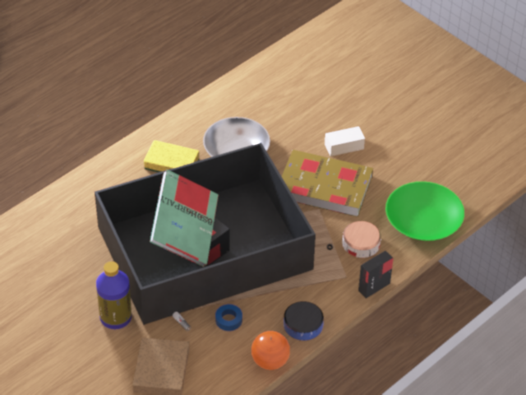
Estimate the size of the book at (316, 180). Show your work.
Real size ≈ 19.7 cm
Edges: (283, 173), (365, 192)
Apparent size = sqrt((365 - 283)^2 + (192 - 173)^2) = 84 px
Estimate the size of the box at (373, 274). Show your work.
Real size ≈ 8.4 cm
Edges: (359, 284), (392, 264)
Apparent size = sqrt((392 - 359)^2 + (284 - 264)^2) = 39 px
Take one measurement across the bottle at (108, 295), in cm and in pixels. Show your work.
Real size ≈ 6.7 cm
Edges: (97, 296), (129, 294)
Apparent size = sqrt((129 - 97)^2 + (296 - 294)^2) = 32 px
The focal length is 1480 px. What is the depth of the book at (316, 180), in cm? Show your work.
Depth = focal length * real size / apparent size = 1480 * 19.7 / 84 = 347.1 cm
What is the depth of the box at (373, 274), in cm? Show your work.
Depth = focal length * real size / apparent size = 1480 * 8.4 / 39 = 318.8 cm
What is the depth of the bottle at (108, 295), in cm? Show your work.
Depth = focal length * real size / apparent size = 1480 * 6.7 / 32 = 309.9 cm
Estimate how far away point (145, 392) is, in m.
3.053
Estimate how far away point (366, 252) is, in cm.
329.0
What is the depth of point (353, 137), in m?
3.510
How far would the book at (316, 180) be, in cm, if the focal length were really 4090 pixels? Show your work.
Depth = focal length * real size / apparent size = 4090 * 19.7 / 84 = 959.2 cm
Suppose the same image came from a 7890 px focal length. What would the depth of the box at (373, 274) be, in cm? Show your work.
Depth = focal length * real size / apparent size = 7890 * 8.4 / 39 = 1699.4 cm
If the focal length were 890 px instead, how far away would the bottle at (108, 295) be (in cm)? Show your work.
Depth = focal length * real size / apparent size = 890 * 6.7 / 32 = 186.3 cm
